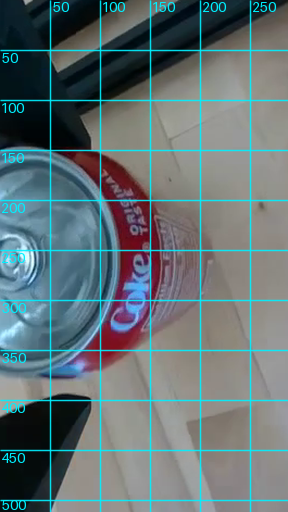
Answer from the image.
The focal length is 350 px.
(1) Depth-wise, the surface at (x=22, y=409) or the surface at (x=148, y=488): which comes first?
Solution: surface at (x=22, y=409)
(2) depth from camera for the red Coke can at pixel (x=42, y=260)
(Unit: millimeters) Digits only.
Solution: 82
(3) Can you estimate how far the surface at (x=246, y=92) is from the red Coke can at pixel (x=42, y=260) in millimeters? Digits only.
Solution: 161
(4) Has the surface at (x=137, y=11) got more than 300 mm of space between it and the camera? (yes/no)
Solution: no
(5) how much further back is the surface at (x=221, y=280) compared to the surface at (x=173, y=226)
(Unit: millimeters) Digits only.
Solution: 78
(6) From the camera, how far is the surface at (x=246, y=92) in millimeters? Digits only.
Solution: 188
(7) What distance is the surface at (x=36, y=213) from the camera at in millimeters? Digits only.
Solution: 83
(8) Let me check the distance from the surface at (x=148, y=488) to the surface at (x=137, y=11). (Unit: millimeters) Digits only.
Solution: 276
